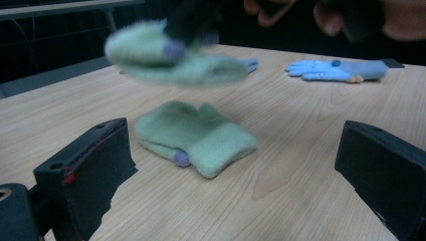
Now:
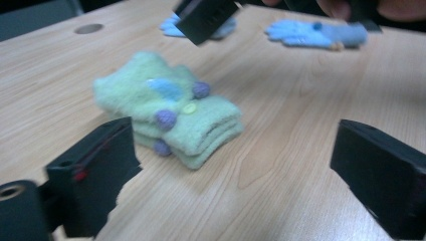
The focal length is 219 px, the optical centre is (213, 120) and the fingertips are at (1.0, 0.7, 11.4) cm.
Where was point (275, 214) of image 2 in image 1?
[290, 224]
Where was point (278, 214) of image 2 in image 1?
[293, 224]
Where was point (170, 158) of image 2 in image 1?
[189, 169]
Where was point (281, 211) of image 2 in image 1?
[296, 221]
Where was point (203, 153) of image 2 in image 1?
[220, 163]
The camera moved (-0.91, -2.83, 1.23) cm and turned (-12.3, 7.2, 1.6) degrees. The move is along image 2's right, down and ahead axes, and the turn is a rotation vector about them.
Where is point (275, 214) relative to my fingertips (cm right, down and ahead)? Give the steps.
Match in image 1: (290, 224)
Lens distortion: small
Without the rotation = (290, 224) rotated by (12.3, -7.2, -1.6) degrees = (258, 167)
Parallax in y = 167 - 214 = -47 px
Pixels from centre = 167 - 120 = 47 px
Depth = (focal length * move down - pixels from centre * move ahead) / parallax = (219 * (-2.83) - 47 * 1.23) / (-47) = (-619.77 - 57.81) / (-47) = -677.58 / (-47) = 14.4 cm
Right of the camera = (x - centre x) * depth / focal length = (275 - 213) * 14.4 / 219 = 4.1 cm
Down from the camera = (y - centre y) * depth / focal length = (214 - 120) * 14.4 / 219 = 6.2 cm
From the fingertips = (right, down, depth) - fingertips = (4.1, 6.2, 14.4) - (1.0, 0.7, 11.4) = (3.1, 5.5, 3.0) cm
Between the fingers? no
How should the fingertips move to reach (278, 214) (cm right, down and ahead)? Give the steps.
Match in image 1: (293, 224)
Lens distortion: small
Without the rotation = (293, 224) rotated by (12.3, -7.2, -1.6) degrees = (260, 167)
Parallax in y = 167 - 214 = -47 px
Pixels from centre = 167 - 120 = 47 px
Depth = (focal length * move down - pixels from centre * move ahead) / parallax = (219 * (-2.83) - 47 * 1.23) / (-47) = (-619.77 - 57.81) / (-47) = -677.58 / (-47) = 14.4 cm
Right of the camera = (x - centre x) * depth / focal length = (278 - 213) * 14.4 / 219 = 4.3 cm
Down from the camera = (y - centre y) * depth / focal length = (214 - 120) * 14.4 / 219 = 6.2 cm
From the fingertips = (right, down, depth) - fingertips = (4.3, 6.2, 14.4) - (1.0, 0.7, 11.4) = (3.3, 5.5, 3.0) cm
Between the fingers? no
